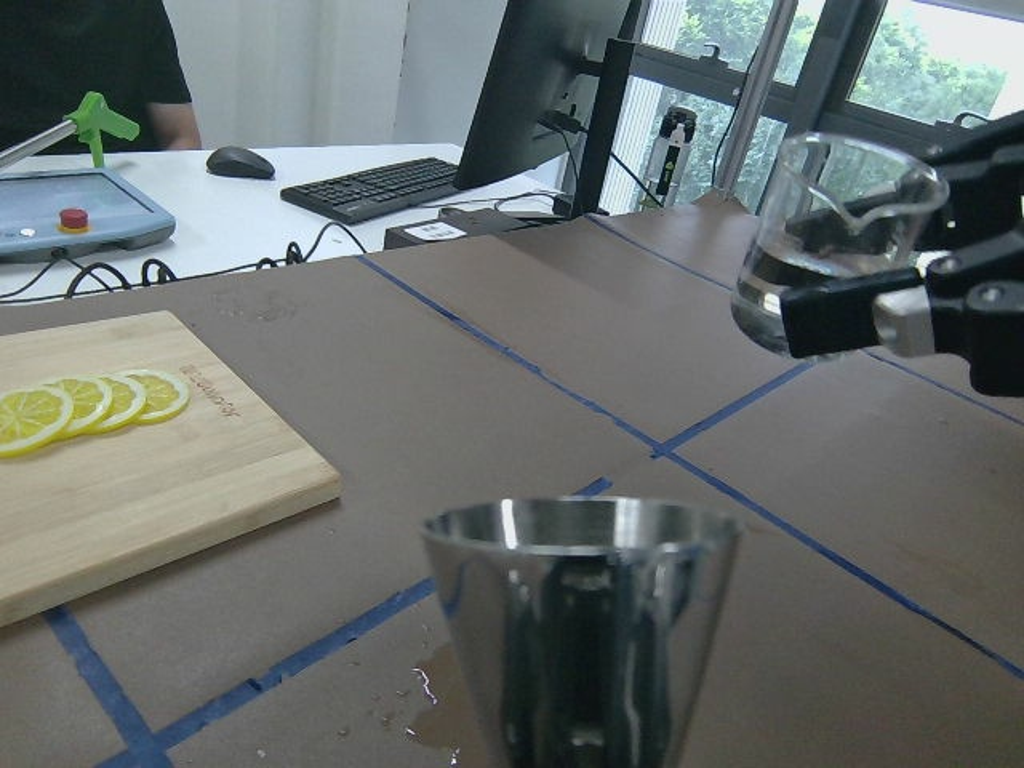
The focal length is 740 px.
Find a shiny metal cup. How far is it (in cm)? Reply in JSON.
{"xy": [581, 604], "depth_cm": 9.5}
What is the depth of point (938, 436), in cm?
69.9
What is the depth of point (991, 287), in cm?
17.0
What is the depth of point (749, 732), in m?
0.368
